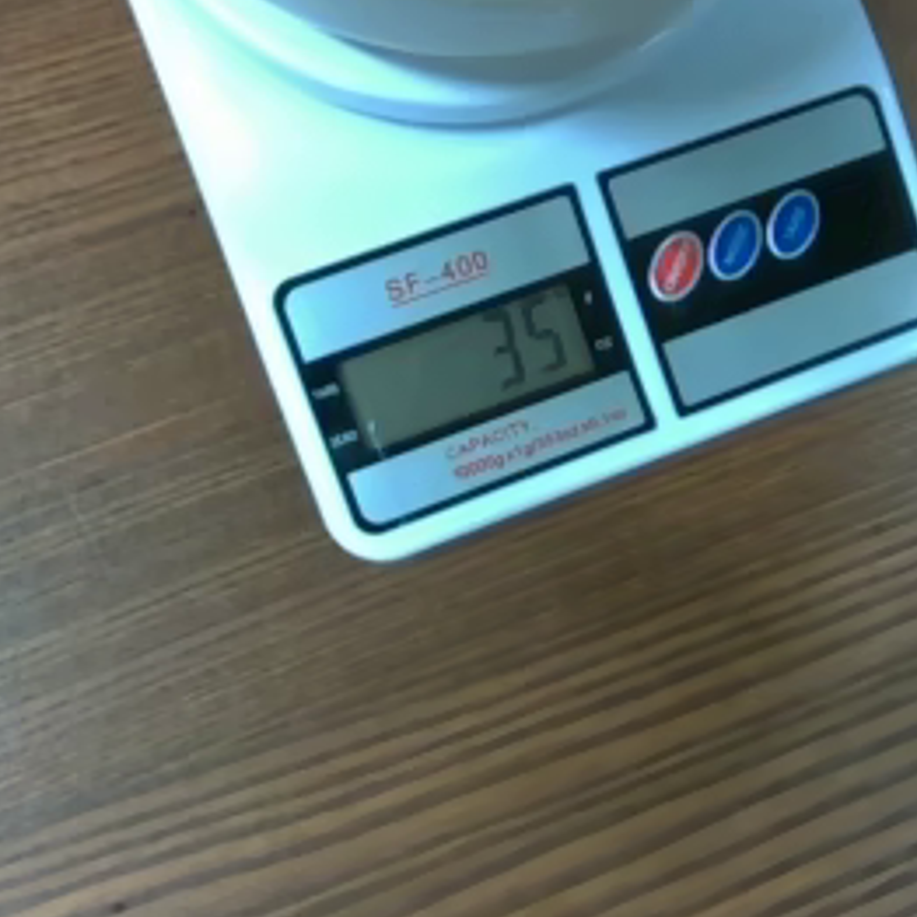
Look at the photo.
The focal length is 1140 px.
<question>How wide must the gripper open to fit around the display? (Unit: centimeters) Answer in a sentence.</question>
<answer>My estimate is 2.1 cm.</answer>
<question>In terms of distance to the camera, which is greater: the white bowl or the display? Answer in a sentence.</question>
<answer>The display is the farther one.</answer>
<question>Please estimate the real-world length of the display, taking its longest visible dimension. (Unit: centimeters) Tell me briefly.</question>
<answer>Roughly 5.0 cm at its longest.</answer>
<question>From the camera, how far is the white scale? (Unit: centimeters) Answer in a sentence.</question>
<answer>That's 24.3 cm.</answer>
